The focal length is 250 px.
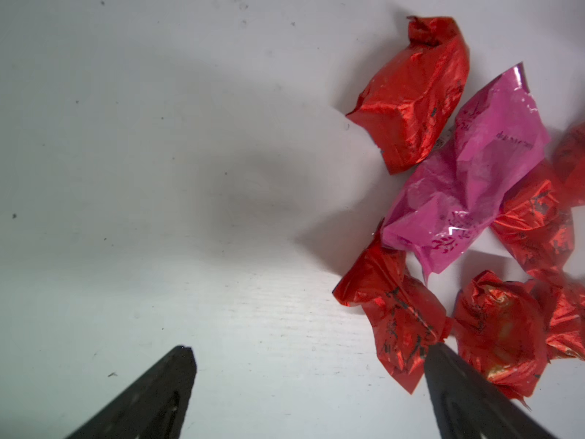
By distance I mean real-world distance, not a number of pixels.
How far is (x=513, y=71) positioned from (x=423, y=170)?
0.071 m

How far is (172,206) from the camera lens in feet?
0.481

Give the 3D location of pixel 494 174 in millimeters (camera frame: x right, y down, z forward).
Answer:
(114, -24, 129)

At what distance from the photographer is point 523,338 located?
0.144 metres

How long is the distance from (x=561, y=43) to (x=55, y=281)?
36.7 cm

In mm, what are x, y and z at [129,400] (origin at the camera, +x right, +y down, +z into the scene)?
(-44, 46, 71)

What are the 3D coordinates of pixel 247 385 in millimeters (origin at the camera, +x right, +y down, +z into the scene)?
(-29, 103, 167)

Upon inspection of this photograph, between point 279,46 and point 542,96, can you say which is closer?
point 279,46

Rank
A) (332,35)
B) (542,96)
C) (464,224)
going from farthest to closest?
(542,96)
(332,35)
(464,224)

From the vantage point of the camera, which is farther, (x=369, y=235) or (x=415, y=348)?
(x=369, y=235)

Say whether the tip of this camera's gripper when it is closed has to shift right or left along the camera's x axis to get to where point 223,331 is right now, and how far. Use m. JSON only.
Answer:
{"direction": "left", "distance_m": 0.051}

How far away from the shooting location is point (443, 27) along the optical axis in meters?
0.125

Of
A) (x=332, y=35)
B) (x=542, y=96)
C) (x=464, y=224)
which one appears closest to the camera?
(x=464, y=224)

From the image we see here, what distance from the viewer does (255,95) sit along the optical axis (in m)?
0.144

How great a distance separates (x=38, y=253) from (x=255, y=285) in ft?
0.372

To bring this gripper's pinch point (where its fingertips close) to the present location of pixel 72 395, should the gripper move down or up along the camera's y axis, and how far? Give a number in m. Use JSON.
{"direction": "down", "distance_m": 0.044}

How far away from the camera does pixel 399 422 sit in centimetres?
18.9

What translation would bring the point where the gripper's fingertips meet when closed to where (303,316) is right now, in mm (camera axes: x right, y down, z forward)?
(-1, 12, 71)

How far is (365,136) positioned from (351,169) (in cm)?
2.2

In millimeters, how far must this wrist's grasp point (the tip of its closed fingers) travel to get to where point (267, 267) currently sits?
71

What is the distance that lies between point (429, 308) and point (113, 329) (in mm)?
183

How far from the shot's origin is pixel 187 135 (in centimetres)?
14.3

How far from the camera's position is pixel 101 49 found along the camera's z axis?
0.133 m

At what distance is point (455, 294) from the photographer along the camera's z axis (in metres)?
0.183

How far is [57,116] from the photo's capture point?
0.134 metres

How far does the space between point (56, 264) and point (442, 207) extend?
210 millimetres
